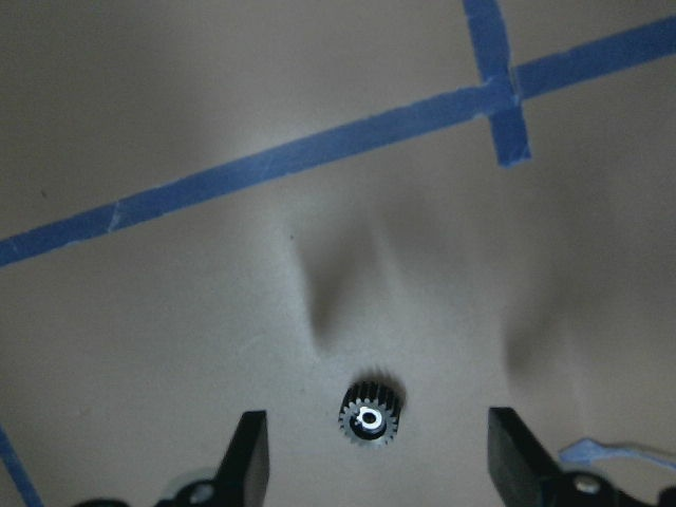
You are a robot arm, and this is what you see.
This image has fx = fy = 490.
the toothed gear near (372, 407) less than 4.4 cm from the end effector fingertips
Format: JSON
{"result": true}
